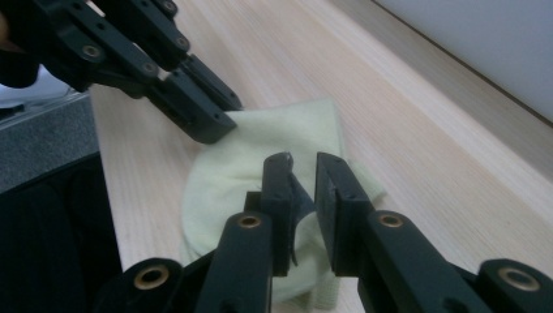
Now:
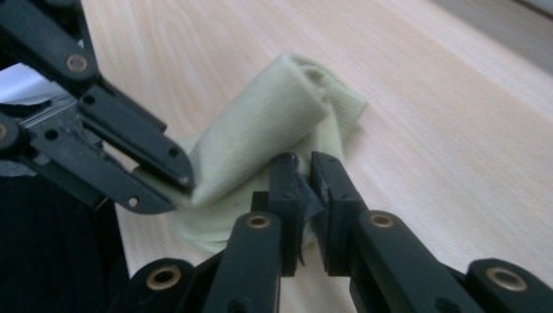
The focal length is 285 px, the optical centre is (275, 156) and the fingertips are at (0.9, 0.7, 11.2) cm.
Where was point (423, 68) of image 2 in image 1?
[401, 126]
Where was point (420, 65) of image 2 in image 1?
[399, 124]
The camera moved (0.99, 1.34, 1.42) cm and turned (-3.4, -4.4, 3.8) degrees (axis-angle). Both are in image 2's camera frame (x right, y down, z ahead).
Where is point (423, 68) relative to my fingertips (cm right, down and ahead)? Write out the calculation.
Match in image 1: (401, 126)
Lens distortion: small
Corrected for the turn = (401, 126) rotated by (3.4, 4.4, -3.8) degrees = (426, 98)
Parallax in y = 98 − 68 = 30 px
Pixels from centre = 98 − 156 = -58 px
Depth = (focal length × move down − pixels from centre × move ahead) / parallax = (285 × 1.34 − (-58) × 1.42) / 30 = (381.9 − (-82.36)) / 30 = 464.26 / 30 = 15.5 cm
Right of the camera = (x − centre x) × depth / focal length = (423 − 275) × 15.5 / 285 = 8.0 cm
Down from the camera = (y − centre y) × depth / focal length = (68 − 156) × 15.5 / 285 = -4.8 cm
Offset = (right, down, depth) − fingertips = (8.0, -4.8, 15.5) − (0.9, 0.7, 11.2) = (7.1, -5.5, 4.3) cm
Is that point where the fingertips would close? no
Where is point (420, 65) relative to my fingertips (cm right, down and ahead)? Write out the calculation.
Match in image 1: (399, 124)
Lens distortion: small
Corrected for the turn = (399, 124) rotated by (3.4, 4.4, -3.8) degrees = (424, 96)
Parallax in y = 96 − 65 = 31 px
Pixels from centre = 96 − 156 = -60 px
Depth = (focal length × move down − pixels from centre × move ahead) / parallax = (285 × 1.34 − (-60) × 1.42) / 31 = (381.9 − (-85.2)) / 31 = 467.1 / 31 = 15.1 cm
Right of the camera = (x − centre x) × depth / focal length = (420 − 275) × 15.1 / 285 = 7.7 cm
Down from the camera = (y − centre y) × depth / focal length = (65 − 156) × 15.1 / 285 = -4.8 cm
Offset = (right, down, depth) − fingertips = (7.7, -4.8, 15.1) − (0.9, 0.7, 11.2) = (6.8, -5.5, 3.9) cm
Is that point where the fingertips would close? no
